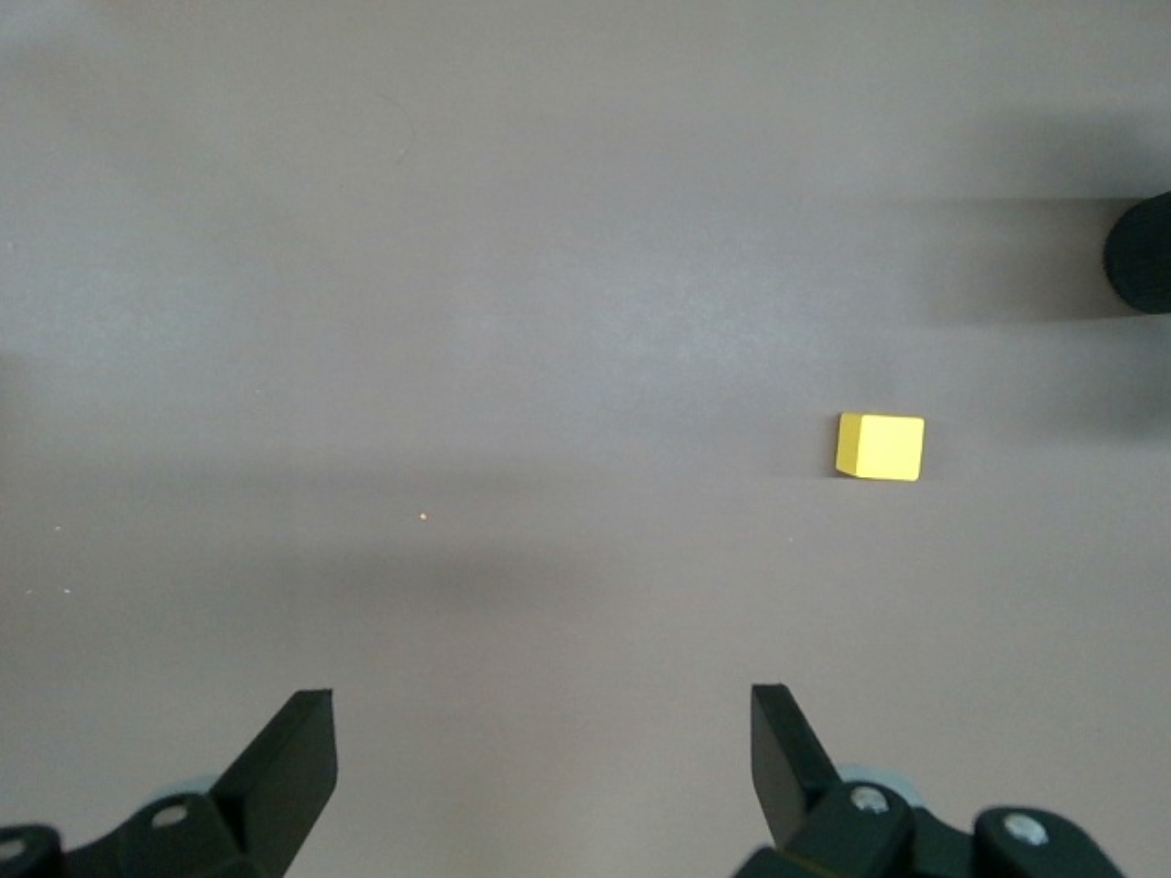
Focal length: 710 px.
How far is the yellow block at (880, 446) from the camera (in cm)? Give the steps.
True size ≈ 6.1 cm
Endpoints: (839, 443), (921, 450)
Size in pixels = √((921 − 839)² + (450 − 443)²) = 82 px
Depth = focal length × true size / size in pixels = 710 × 6.1 / 82 = 52.8 cm
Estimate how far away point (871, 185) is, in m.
0.576
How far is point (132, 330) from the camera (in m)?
0.584
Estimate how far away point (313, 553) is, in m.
0.601
